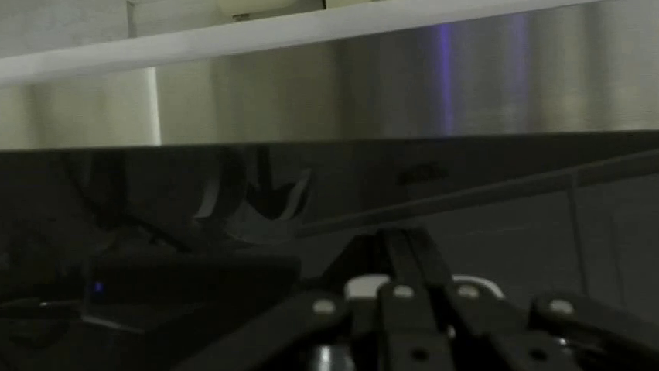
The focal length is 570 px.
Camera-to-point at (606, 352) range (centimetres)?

11.2 cm

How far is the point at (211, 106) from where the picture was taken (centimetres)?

30.8 cm

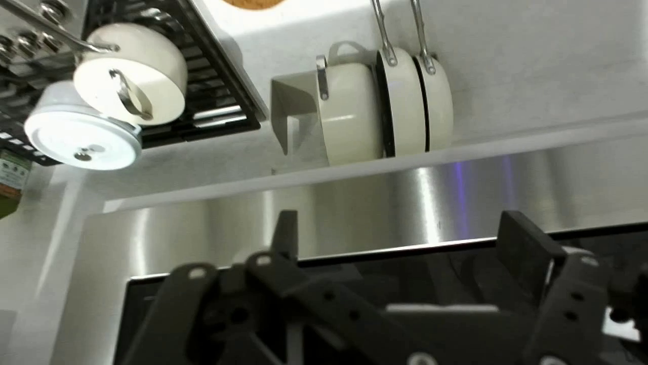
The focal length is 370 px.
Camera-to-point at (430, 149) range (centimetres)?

82.3 cm

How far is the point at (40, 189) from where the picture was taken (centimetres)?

133.0 cm

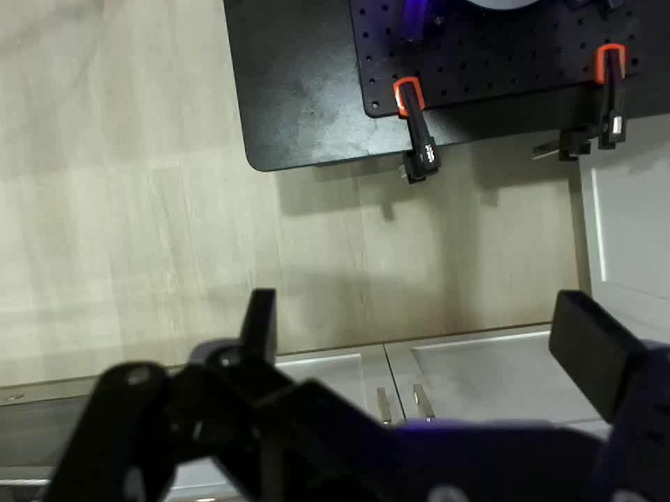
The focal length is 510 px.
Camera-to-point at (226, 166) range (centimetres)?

131.9 cm

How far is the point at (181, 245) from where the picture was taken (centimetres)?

133.8 cm

